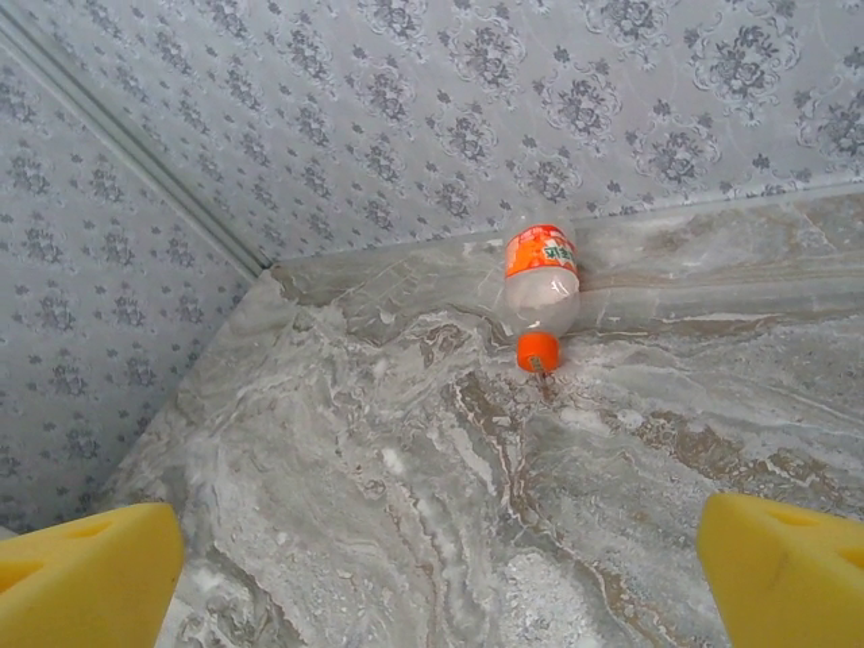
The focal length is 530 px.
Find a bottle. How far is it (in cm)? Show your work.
Pixel: (542, 280)
Edge pixels: (541, 219), (541, 374)
Size in the image = 374 - 219 = 155 px
True size: about 12.6 cm
Distance from the camera = focal length * true size / size in the image = 530 * 12.6 / 155 = 43.1 cm
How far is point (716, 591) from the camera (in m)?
0.09
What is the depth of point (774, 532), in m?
0.07
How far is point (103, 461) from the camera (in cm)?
71.1
